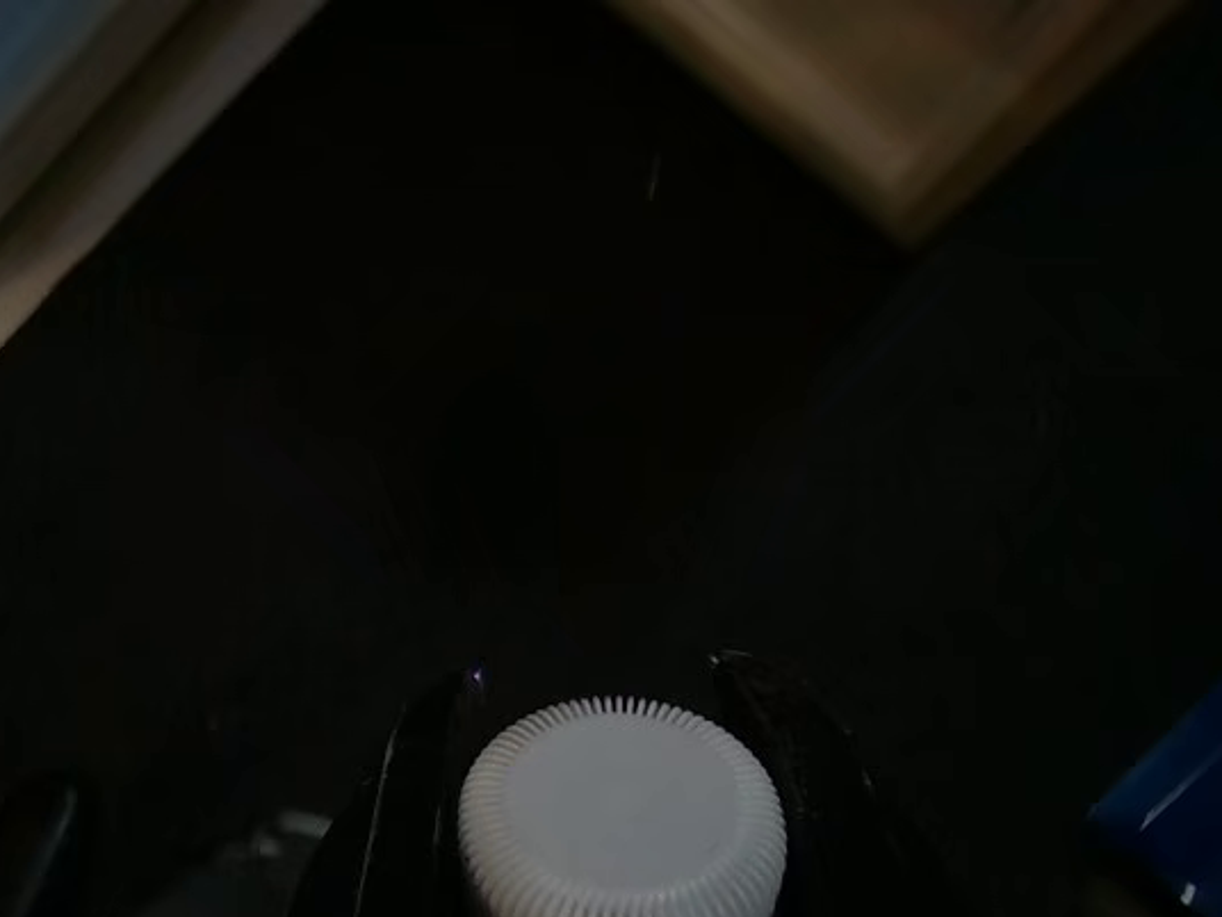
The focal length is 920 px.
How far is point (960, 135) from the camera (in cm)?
54.5
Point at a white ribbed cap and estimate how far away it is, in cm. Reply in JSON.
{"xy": [618, 820], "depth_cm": 7.3}
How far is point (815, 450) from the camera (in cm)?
65.9
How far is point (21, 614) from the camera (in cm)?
66.8
